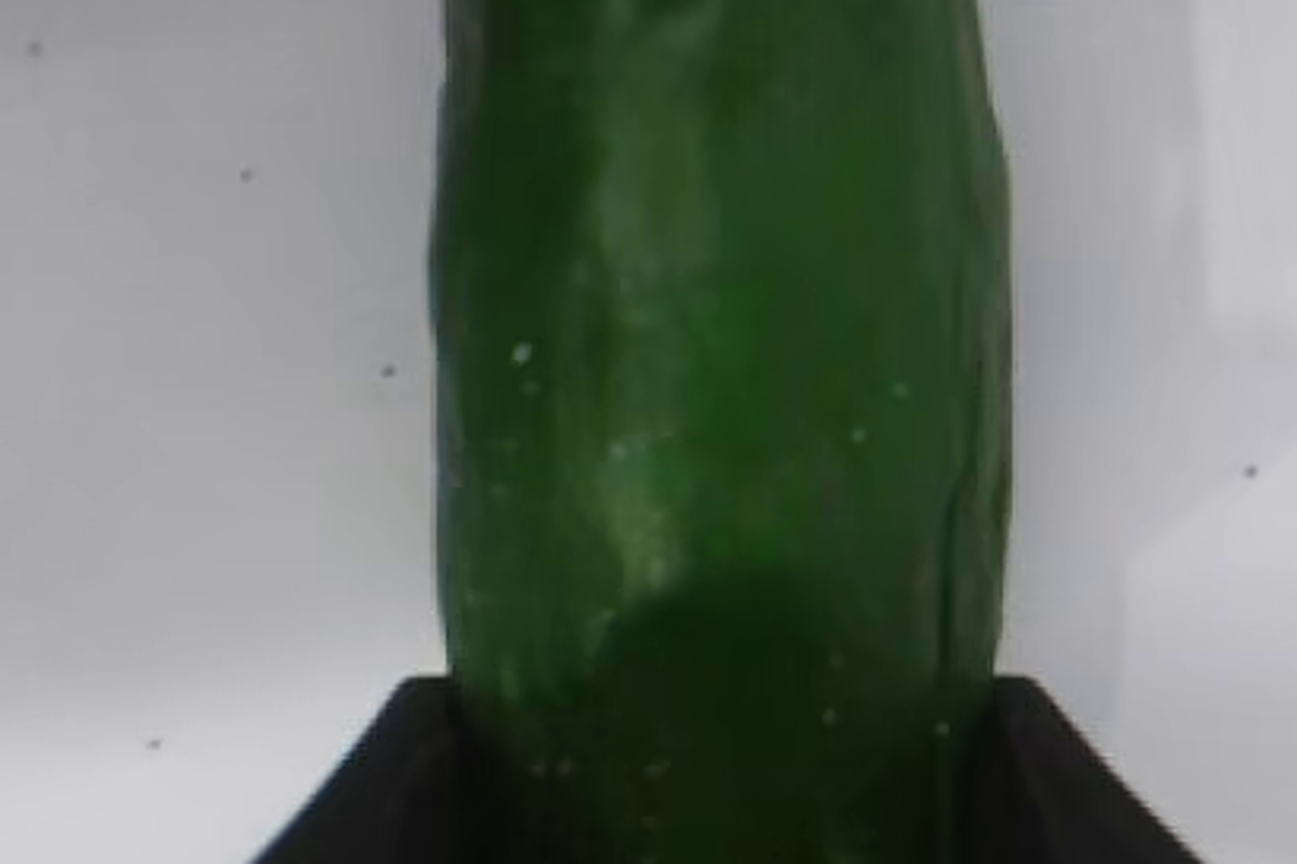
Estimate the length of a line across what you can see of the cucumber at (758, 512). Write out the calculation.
True span ~ 4.1 cm
Opposite edges: (438, 512), (1010, 512)
Apparent span = 1010 - 438 = 572 px
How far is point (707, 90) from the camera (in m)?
0.094
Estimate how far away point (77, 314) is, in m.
0.130
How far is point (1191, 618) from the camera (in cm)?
14.4
